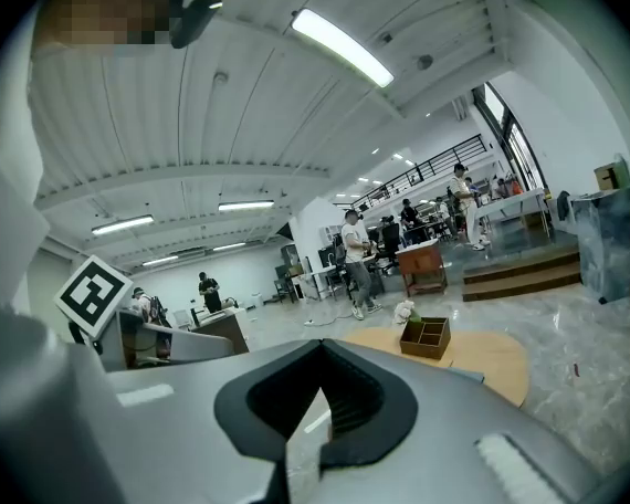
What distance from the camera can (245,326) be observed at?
3.05 meters

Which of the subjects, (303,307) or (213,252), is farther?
(213,252)

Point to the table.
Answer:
(494, 360)

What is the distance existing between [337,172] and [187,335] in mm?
3621

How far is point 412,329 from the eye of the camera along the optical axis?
2.237 ft

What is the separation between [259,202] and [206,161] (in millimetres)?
1318

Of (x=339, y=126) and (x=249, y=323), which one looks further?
(x=249, y=323)

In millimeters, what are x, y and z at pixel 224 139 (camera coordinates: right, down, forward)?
(-1167, -1452, 1794)

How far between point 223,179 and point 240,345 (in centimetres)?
262.7

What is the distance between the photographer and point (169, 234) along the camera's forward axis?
3.59 m

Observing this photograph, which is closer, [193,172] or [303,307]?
[193,172]

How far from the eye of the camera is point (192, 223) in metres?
3.39

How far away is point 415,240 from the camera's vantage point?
11.262 ft

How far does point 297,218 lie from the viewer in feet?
15.59

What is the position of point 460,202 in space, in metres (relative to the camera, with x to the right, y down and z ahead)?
(2.599, -0.915, 2.350)

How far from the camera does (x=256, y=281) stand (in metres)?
5.10

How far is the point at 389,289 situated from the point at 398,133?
272.4 cm

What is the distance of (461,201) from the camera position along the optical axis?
7.628 ft
